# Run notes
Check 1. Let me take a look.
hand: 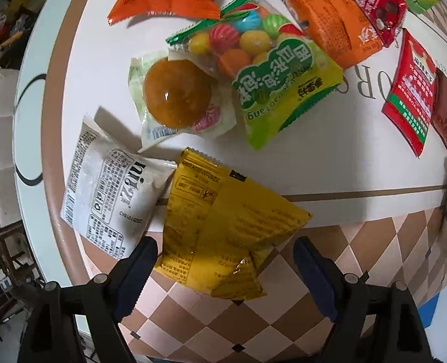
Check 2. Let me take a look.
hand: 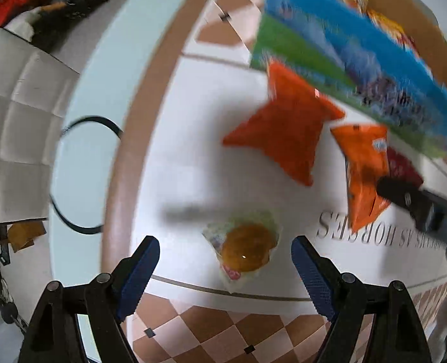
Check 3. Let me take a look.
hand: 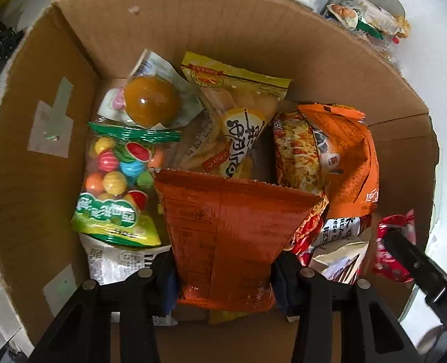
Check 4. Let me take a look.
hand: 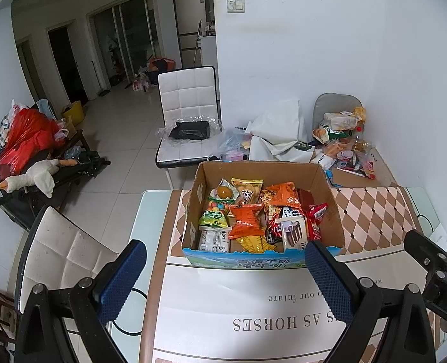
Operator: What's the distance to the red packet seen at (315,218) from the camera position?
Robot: ~17.5 inches
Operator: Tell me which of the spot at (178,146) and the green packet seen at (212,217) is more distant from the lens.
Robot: the spot at (178,146)
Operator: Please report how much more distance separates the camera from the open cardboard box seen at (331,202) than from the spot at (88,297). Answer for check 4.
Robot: ~14.4 inches
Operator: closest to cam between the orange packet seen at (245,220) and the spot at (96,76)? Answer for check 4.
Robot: the orange packet seen at (245,220)
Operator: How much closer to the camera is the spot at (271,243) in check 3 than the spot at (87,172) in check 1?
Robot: 1.6 inches
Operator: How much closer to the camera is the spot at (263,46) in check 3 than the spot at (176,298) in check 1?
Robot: 1.5 inches
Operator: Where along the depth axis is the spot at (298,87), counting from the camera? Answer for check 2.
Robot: ~5.9 inches
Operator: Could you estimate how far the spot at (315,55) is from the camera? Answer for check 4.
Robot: ~33.7 inches
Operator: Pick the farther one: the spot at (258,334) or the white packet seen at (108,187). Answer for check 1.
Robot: the spot at (258,334)
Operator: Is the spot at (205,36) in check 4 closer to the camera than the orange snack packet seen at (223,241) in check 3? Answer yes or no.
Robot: no
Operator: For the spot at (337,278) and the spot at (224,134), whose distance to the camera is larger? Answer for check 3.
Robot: the spot at (337,278)
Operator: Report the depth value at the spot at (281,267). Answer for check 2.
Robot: ~6.9 inches
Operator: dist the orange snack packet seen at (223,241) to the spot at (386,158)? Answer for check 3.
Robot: ~9.3 inches
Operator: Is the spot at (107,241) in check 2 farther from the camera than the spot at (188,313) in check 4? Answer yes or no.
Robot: no
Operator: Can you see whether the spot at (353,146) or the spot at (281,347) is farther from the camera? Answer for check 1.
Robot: the spot at (281,347)
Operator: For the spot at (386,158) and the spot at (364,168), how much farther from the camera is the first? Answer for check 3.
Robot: ~2.8 inches
